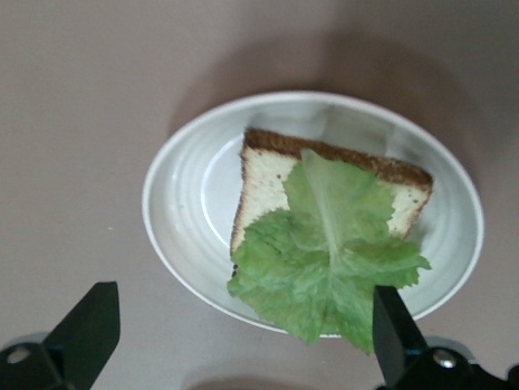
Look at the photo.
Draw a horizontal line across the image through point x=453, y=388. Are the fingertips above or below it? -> In the image, the fingertips are above point x=453, y=388.
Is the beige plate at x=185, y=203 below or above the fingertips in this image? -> The beige plate at x=185, y=203 appears above the fingertips in the image.
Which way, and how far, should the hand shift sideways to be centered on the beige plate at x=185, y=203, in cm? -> 4.6 centimeters left or so.
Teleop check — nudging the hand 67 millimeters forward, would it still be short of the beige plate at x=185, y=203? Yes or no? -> yes
